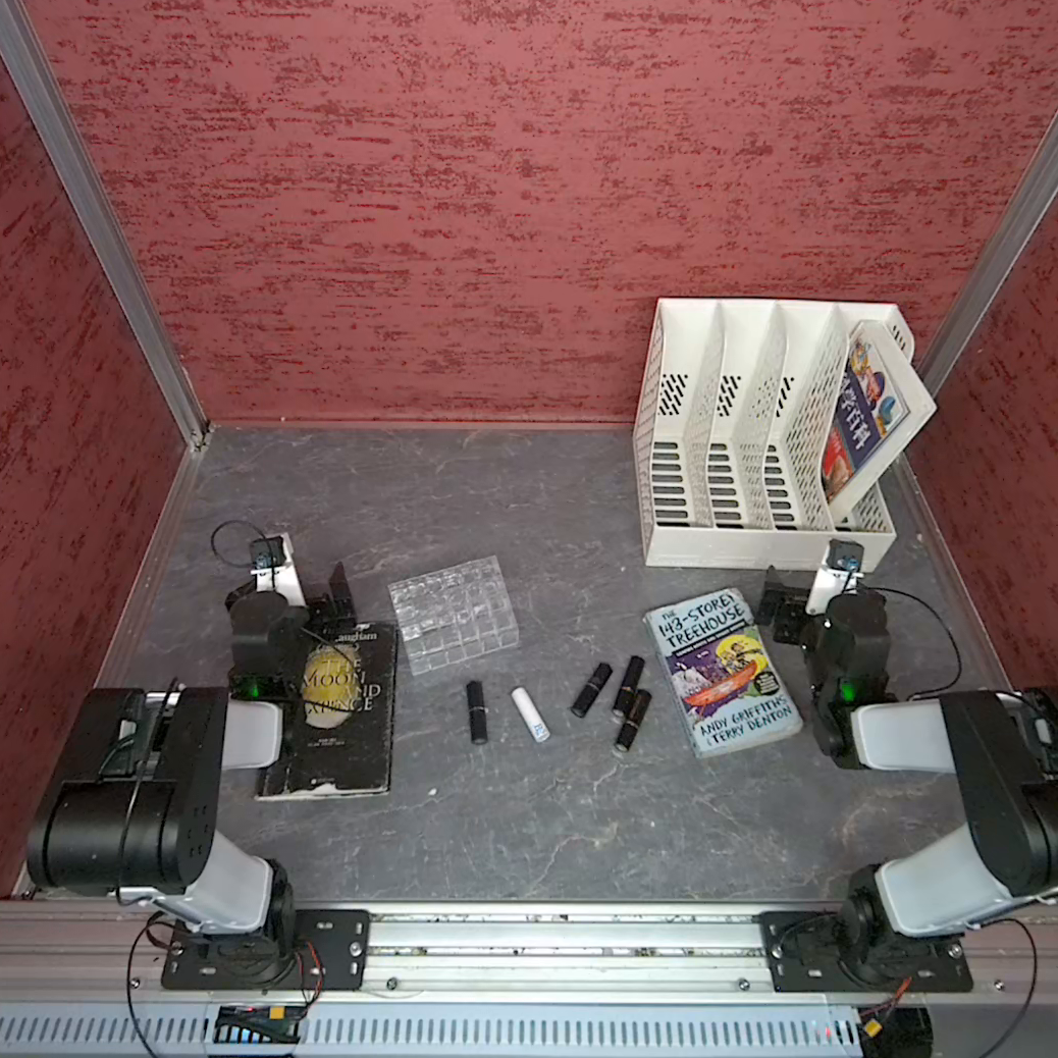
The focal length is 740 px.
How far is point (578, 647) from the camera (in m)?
0.984
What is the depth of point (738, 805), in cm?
85.6
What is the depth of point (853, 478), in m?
1.022
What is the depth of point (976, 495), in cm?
108.0
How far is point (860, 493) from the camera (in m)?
1.039
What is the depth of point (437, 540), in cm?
109.5
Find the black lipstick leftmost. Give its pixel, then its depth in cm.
(477, 713), 91.0 cm
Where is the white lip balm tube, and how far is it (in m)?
(535, 723), 0.900 m
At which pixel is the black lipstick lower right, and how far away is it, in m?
(625, 735), 0.891 m
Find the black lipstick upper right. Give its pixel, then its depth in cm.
(620, 708), 91.9 cm
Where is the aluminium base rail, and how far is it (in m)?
(1028, 954), 0.694 m
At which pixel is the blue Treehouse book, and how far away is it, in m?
(731, 694), 0.912 m
